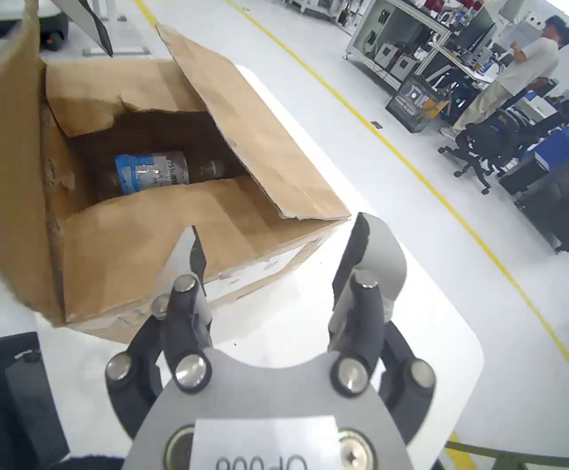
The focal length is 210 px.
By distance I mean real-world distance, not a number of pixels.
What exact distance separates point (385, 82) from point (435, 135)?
109.4 centimetres

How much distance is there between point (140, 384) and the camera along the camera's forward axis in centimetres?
6.5

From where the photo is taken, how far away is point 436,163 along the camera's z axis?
209.9cm

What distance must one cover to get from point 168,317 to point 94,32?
16.1cm

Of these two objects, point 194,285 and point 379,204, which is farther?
point 379,204

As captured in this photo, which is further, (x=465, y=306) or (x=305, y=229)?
(x=465, y=306)

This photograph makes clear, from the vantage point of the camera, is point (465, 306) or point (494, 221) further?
point (494, 221)

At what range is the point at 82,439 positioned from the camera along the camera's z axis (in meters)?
0.19

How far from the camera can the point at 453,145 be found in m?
2.47

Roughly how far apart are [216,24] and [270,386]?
329.2 centimetres

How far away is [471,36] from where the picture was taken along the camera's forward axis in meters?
1.85

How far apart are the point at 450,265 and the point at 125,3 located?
3869mm

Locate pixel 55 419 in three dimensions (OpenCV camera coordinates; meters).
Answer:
(-0.223, 0.194, 0.188)

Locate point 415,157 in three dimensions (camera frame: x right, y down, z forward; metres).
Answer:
(1.363, -0.691, 2.024)

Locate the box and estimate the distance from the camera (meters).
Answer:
(146, 250), 0.155 meters

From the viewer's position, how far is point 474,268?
1.47 meters

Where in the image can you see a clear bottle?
(151, 173)

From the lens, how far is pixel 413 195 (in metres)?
1.69

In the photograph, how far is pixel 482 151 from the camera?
2.03 meters
